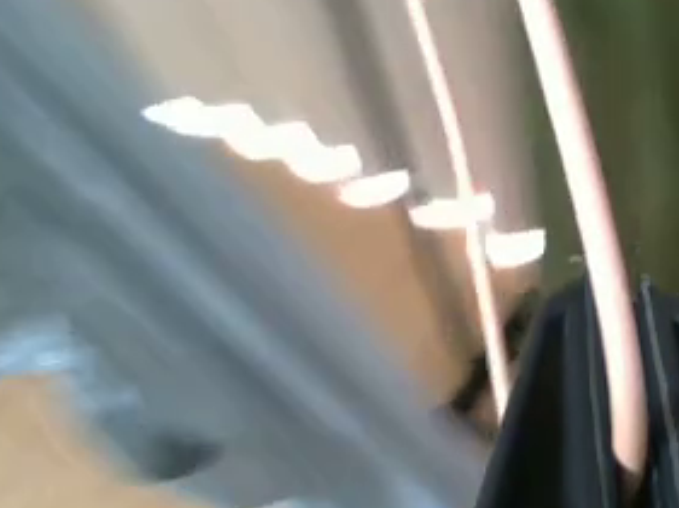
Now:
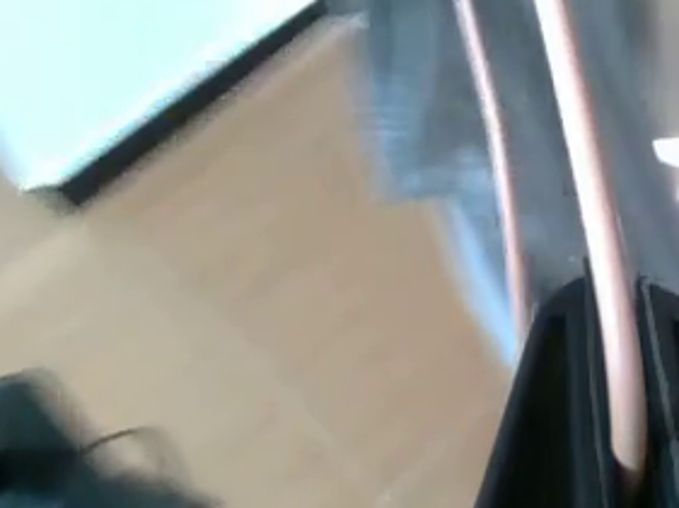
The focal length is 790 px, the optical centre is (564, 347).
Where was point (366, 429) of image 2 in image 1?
out of view
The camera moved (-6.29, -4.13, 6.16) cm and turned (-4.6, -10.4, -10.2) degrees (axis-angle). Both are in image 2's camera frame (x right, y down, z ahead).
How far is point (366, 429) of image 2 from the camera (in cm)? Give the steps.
Same point in image 1: out of view, so can't triangulate
Depth ≈ 128.7 cm
